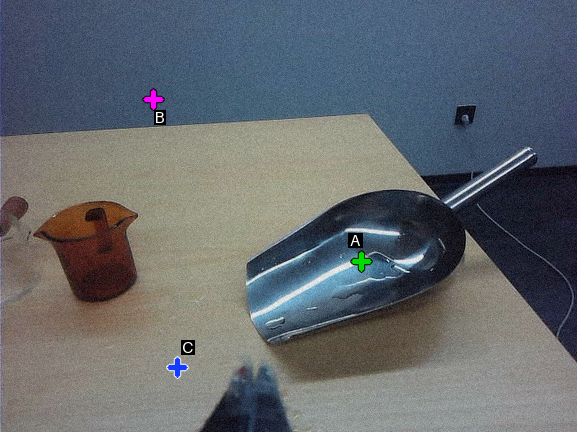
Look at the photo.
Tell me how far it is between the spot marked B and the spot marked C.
approx. 1582 mm

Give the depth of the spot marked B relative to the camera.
approx. 1662 mm

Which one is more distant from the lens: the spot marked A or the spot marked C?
the spot marked A

